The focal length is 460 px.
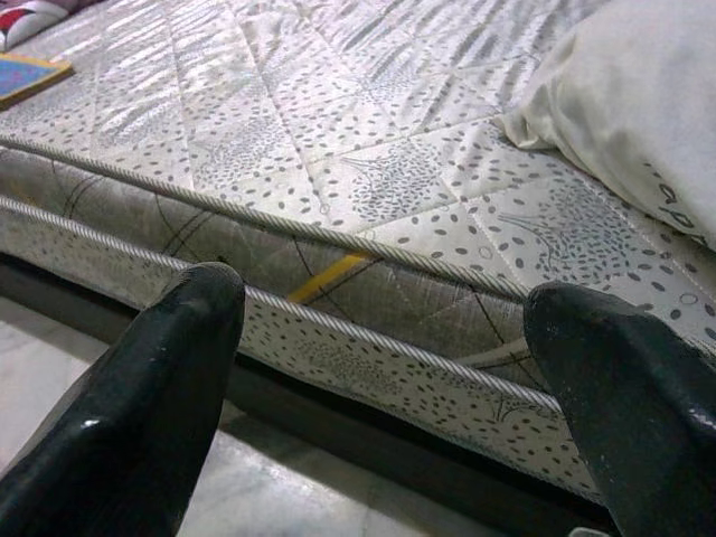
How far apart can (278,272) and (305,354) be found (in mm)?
106

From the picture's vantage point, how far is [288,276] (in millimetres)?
361

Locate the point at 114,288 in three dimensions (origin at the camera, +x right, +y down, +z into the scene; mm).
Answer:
(-303, 27, 554)

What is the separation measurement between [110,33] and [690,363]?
0.855 meters

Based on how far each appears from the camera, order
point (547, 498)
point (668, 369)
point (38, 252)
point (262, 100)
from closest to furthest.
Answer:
point (668, 369), point (547, 498), point (262, 100), point (38, 252)

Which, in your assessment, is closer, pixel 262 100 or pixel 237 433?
pixel 262 100

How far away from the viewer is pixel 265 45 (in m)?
0.596

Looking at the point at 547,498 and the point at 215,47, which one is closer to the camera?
the point at 547,498

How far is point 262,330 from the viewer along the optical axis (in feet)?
1.438

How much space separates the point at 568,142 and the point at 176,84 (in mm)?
447

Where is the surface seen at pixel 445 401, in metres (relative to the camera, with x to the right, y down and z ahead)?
(0.071, 0.113, 0.378)

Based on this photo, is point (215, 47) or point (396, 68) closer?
point (396, 68)

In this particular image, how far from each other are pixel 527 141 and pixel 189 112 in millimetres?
352

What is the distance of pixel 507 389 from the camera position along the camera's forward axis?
1.035 ft

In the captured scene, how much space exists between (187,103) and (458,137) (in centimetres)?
30.7

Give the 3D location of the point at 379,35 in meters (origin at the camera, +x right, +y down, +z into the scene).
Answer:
(0.025, -0.298, 0.581)

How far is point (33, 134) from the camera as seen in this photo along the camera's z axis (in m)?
0.499

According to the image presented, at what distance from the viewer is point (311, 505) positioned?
60.2 cm

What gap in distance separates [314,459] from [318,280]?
39.4 cm

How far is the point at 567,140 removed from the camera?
350 mm

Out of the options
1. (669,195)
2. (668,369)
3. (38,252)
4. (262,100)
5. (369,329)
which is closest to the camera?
(668,369)

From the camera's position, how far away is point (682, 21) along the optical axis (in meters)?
0.274

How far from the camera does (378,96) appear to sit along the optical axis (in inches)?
18.61
